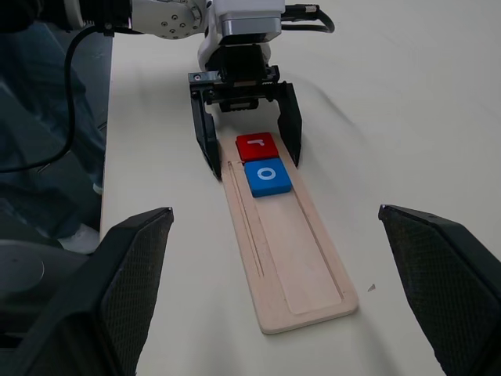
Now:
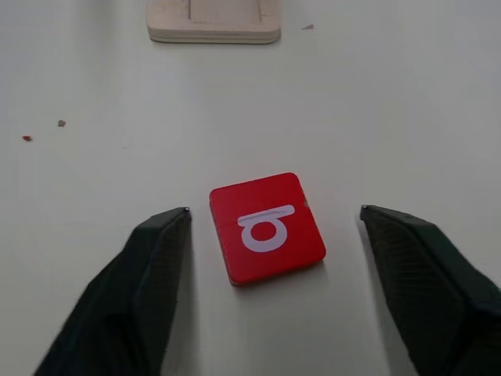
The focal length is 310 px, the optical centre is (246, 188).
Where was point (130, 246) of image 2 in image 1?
on the gripper
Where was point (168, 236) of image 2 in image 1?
on the gripper
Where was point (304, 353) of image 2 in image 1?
out of view
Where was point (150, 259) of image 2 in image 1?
on the gripper
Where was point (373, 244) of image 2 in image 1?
on the gripper
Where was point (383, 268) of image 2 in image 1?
on the gripper
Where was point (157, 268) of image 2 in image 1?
on the gripper
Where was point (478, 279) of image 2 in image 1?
on the gripper
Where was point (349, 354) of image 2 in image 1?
out of view
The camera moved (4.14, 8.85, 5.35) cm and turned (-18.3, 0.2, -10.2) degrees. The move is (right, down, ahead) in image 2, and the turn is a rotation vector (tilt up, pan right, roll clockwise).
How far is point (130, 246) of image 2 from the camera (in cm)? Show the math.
Match in image 1: it moves with the camera, so can't triangulate
Depth ≈ 7.1 cm
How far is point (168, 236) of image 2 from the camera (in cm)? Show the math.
Match in image 1: it moves with the camera, so can't triangulate
Depth ≈ 8.0 cm
